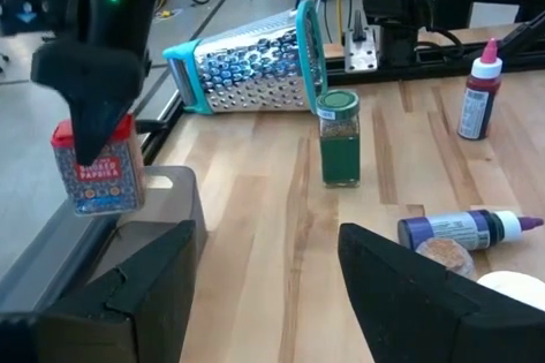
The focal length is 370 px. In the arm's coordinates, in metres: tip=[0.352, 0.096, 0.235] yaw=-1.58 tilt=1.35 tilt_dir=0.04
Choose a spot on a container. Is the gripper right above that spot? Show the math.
Container: pixel (105, 184)
Where the gripper would land: below the picture
Gap right in the picture ≈ -0.146 m
Gap up in the picture ≈ 0.185 m
Picture right, in the arm's axes = (cos(yaw), sin(yaw)) = (cos(-1.58), sin(-1.58)) = (-0.009, -1.000)
Picture up, in the arm's axes = (-sin(yaw), cos(yaw)) = (1.000, -0.009)
Move = gap right × picture right + gap up × picture up = -0.146 × (-0.009, -1.000) + 0.185 × (1.000, -0.009) = (0.186, 0.144) m
Goal = tip + move = (0.352, 0.096) + (0.186, 0.144) = (0.538, 0.240) m
Length of the move = √(0.186² + 0.144²) = 0.235 m
Lined up (within 0.02 m)? 0.235 ≥ 0.02, so no
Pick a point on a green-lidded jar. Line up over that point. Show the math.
Green-lidded jar: pixel (338, 104)
Where the gripper would land: below the picture
Gap right in the picture ≈ 0.075 m
Gap up in the picture ≈ 0.279 m
Picture right, in the arm's axes = (cos(yaw), sin(yaw)) = (cos(-1.58), sin(-1.58)) = (-0.009, -1.000)
Picture up, in the arm's axes = (-sin(yaw), cos(yaw)) = (1.000, -0.009)
Move = gap right × picture right + gap up × picture up = 0.075 × (-0.009, -1.000) + 0.279 × (1.000, -0.009) = (0.278, -0.078) m
Goal = tip + move = (0.352, 0.096) + (0.278, -0.078) = (0.630, 0.018) m
Length of the move = √(0.278² + (-0.078)²) = 0.289 m
Lined up already (within 0.02 m)? 0.289 ≥ 0.02, so no
